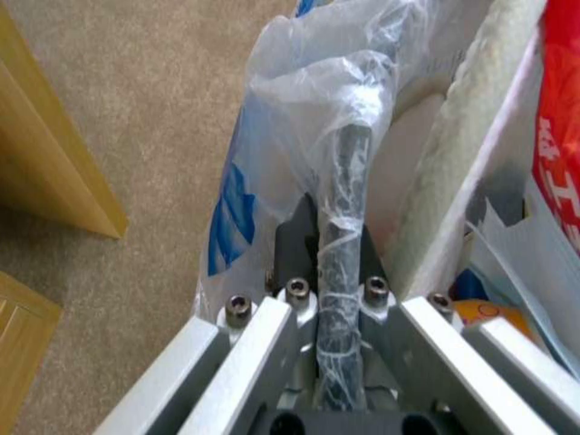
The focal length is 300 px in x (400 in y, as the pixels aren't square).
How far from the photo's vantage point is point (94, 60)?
557mm

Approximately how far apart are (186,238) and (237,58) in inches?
12.02

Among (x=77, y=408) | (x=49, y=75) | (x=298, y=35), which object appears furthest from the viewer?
(x=49, y=75)

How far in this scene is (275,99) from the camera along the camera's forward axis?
112mm

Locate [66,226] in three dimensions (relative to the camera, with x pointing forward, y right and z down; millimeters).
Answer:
(438, -333, 10)

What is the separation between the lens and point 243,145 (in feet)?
0.423

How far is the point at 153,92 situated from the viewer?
1.789 feet

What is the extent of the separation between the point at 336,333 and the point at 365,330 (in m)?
0.012

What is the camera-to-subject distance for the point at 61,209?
40.4cm

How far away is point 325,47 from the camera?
0.108 m

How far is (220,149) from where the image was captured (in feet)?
1.697

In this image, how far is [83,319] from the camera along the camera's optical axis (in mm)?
397

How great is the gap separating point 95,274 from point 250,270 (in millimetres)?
382

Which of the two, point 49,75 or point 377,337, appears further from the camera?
point 49,75

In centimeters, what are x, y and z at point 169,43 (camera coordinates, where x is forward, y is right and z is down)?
(59.4, -24.2, -26.2)

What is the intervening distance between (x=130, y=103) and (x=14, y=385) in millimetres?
357

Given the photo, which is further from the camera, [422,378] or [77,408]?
[77,408]

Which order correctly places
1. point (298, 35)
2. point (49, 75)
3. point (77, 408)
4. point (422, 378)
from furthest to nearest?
1. point (49, 75)
2. point (77, 408)
3. point (298, 35)
4. point (422, 378)

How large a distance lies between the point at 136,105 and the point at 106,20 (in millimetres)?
186

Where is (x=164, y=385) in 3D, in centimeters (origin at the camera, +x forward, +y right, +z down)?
(6.6, -2.8, 2.8)

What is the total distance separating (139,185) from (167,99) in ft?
0.463

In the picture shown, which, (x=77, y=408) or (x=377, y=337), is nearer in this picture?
(x=377, y=337)

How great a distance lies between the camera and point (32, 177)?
352 mm
